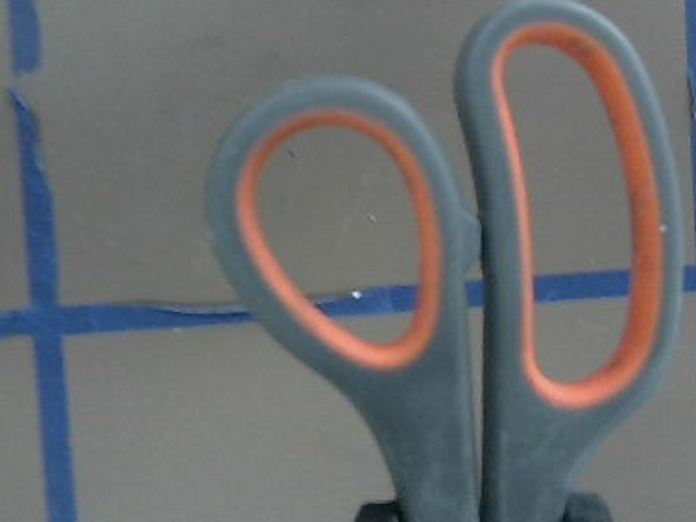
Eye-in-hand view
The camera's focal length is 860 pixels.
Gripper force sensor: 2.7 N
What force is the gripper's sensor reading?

The gripper's force sensor reads 2.7 N.

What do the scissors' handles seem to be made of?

They seem to be made of plastic.

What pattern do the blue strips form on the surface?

Crossing lines, like a grid

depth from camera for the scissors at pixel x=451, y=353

140 millimetres.

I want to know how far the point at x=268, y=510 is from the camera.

313 millimetres.

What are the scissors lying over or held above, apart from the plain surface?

Strips of blue tape

